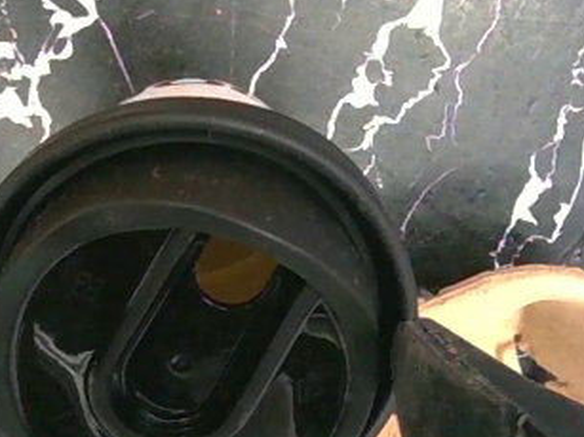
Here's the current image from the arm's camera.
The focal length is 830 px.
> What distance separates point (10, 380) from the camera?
14.1 centimetres
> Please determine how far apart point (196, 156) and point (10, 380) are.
5.2 centimetres
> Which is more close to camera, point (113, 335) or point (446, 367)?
Point (446, 367)
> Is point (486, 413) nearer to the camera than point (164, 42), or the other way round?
Point (486, 413)
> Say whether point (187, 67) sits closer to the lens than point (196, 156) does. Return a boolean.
False
